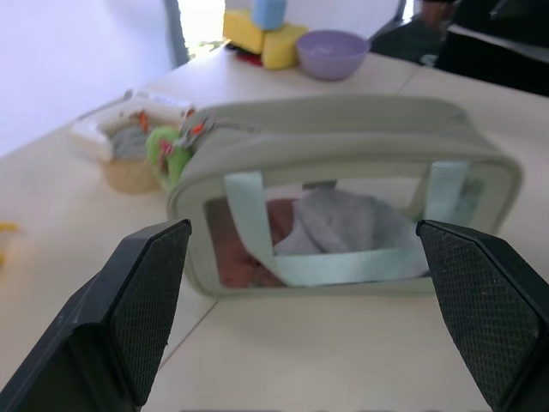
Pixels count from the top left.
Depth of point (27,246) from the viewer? It's 0.368 m away.
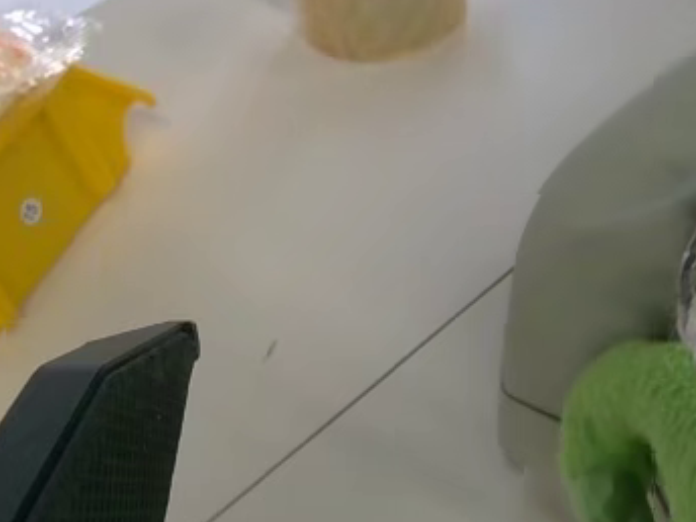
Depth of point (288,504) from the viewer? It's 0.292 m away.
